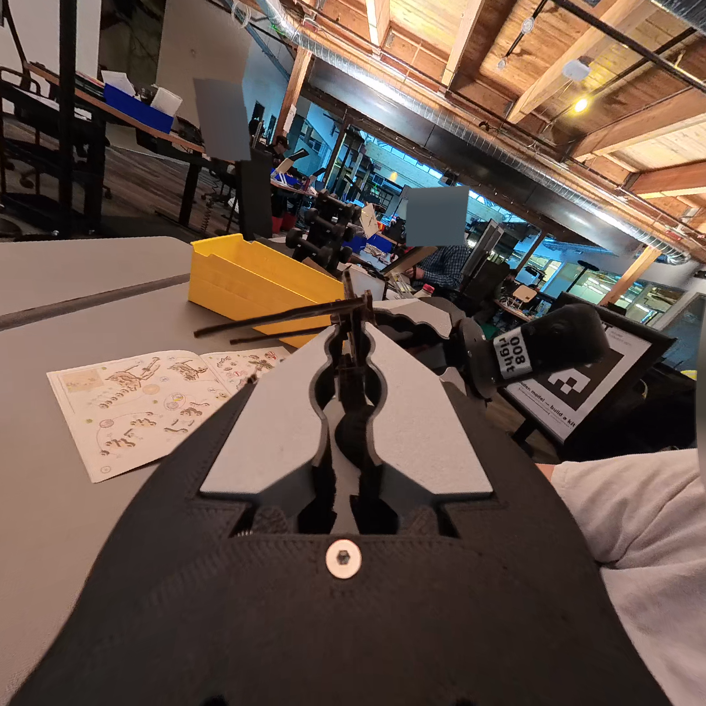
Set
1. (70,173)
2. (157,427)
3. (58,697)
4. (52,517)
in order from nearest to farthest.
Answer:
(58,697) → (52,517) → (157,427) → (70,173)

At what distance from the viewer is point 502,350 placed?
26.7 cm

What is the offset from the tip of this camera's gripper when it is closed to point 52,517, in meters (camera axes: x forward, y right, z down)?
(0.050, -0.205, 0.127)

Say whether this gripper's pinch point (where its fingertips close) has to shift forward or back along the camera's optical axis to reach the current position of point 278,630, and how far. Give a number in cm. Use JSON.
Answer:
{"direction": "back", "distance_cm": 11.0}

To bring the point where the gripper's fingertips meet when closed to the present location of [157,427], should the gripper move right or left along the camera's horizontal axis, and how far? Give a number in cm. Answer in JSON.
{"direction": "left", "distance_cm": 18.9}

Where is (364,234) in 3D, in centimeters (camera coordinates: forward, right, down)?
(206.3, 8.3, -82.6)

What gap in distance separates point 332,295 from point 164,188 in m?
4.631

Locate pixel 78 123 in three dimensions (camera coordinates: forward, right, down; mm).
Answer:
(1645, -1524, -1275)

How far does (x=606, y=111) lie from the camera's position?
3.923 metres

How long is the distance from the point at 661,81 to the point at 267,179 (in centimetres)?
463.8

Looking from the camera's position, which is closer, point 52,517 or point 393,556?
point 393,556

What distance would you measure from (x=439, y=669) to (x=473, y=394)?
220 mm

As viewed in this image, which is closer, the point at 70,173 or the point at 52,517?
the point at 52,517

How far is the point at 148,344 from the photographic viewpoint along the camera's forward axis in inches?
15.14

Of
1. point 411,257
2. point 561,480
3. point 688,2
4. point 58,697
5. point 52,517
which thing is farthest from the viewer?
point 688,2

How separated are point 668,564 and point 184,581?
0.414m

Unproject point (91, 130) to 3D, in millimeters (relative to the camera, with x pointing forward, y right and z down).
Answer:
(1712, -1510, -1285)

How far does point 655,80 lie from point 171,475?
5461 millimetres

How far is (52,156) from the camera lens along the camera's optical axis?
5.742 ft

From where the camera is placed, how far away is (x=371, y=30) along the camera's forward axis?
166.56 inches

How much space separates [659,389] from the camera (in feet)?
4.300

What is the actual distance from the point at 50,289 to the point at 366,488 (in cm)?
48.0

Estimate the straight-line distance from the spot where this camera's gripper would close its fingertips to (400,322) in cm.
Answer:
6.2

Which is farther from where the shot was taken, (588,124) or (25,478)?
(588,124)

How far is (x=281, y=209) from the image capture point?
14.802 feet

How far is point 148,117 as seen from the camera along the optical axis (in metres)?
1.763

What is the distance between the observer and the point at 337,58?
463.7 cm
